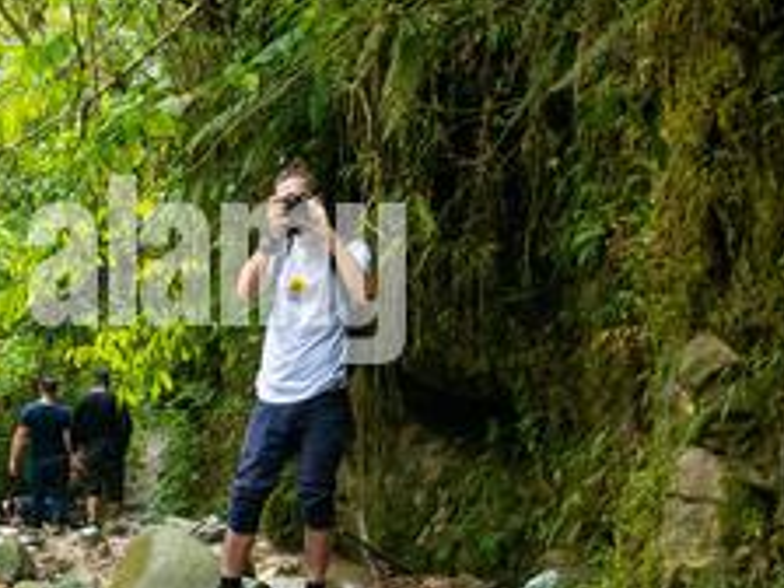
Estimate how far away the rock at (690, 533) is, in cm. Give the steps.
Opposite edges: (690, 500), (690, 569)
Real span ≈ 19.0 cm
Span in pixels = 569 - 500 = 69 px
Focal length ≈ 1460 px
Distance from the camera = focal length × real span / span in pixels = 1460 × 19.0 / 69 = 402.0 cm
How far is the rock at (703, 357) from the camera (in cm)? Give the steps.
Opposite edges: (676, 382), (730, 346)
Real span ≈ 18.7 cm
Span in pixels = √((730 - 676)² + (382 - 346)²) = 65 px
Distance from the camera = focal length × real span / span in pixels = 1460 × 18.7 / 65 = 420.0 cm
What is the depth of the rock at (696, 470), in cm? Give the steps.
Opposite edges: (671, 475), (724, 474)
Real span ≈ 14.9 cm
Span in pixels = √((724 - 671)² + (475 - 474)²) = 53 px
Distance from the camera = focal length × real span / span in pixels = 1460 × 14.9 / 53 = 410.5 cm
